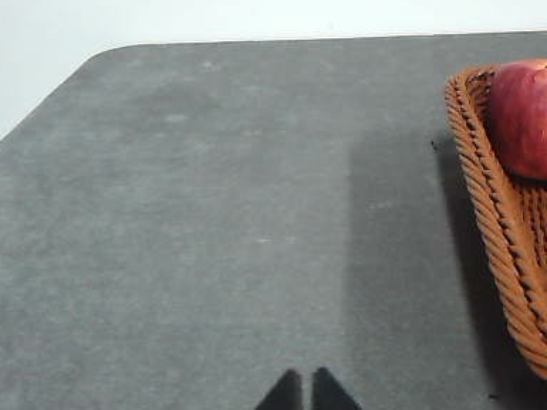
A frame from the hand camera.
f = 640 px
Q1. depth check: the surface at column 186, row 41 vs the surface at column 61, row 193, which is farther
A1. the surface at column 186, row 41

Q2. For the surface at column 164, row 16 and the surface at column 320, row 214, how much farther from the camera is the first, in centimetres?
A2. ~31.9 cm

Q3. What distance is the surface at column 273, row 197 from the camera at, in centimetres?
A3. ~41.9 cm

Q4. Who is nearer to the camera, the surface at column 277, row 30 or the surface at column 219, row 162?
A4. the surface at column 219, row 162

